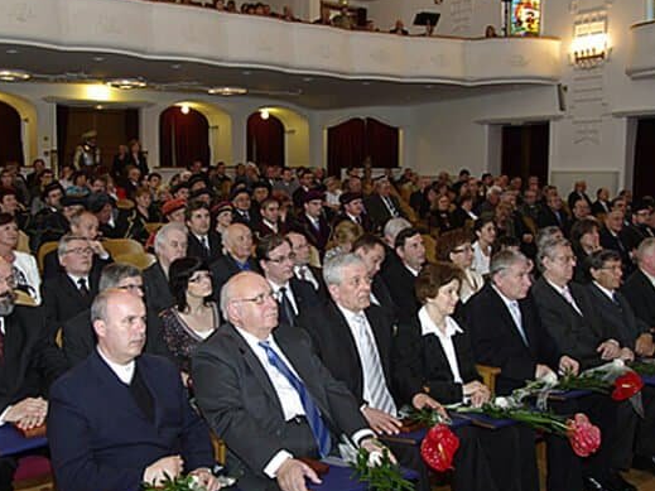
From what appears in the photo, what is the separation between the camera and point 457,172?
56.9 ft

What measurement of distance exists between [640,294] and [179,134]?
13.7 metres

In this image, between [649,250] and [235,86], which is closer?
[649,250]

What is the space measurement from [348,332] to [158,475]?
1273 mm

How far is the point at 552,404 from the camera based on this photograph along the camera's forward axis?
3667mm

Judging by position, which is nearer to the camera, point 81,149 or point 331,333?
point 331,333

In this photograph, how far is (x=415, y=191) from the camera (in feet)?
44.0

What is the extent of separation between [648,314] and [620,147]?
10092mm

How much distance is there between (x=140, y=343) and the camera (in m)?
2.68

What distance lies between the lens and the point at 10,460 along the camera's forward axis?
2976mm

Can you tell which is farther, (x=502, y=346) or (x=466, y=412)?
(x=502, y=346)

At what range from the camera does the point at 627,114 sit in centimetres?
1381

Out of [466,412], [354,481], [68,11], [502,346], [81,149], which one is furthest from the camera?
[81,149]

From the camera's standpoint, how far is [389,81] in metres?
14.5

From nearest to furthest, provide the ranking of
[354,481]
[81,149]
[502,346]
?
1. [354,481]
2. [502,346]
3. [81,149]

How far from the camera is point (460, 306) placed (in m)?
4.28

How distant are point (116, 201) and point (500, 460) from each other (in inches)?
250

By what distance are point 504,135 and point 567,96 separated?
205 centimetres

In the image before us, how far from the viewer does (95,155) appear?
14.5m

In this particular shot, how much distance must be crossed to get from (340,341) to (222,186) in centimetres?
904

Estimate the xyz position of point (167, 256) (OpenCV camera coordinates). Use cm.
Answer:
(-94, 7, 461)

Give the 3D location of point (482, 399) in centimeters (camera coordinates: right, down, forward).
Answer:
(67, 67, 340)

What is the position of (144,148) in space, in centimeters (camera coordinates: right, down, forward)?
(-379, -201, 1637)
